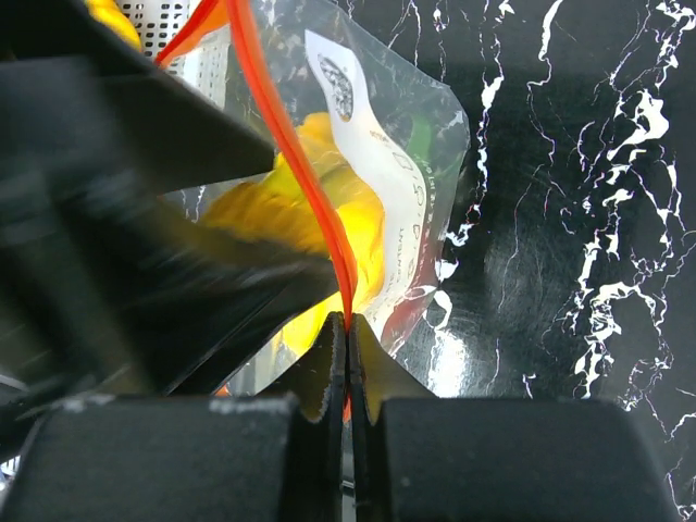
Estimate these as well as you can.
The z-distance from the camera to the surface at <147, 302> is 97 mm.
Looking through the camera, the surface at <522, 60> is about 355 mm away.
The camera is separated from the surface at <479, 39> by 362 mm.
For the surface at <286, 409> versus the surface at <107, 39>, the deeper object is the surface at <107, 39>.
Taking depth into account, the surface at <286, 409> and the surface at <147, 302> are 73 mm apart.
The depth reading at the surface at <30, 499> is 29 mm.
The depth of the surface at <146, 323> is 103 mm.
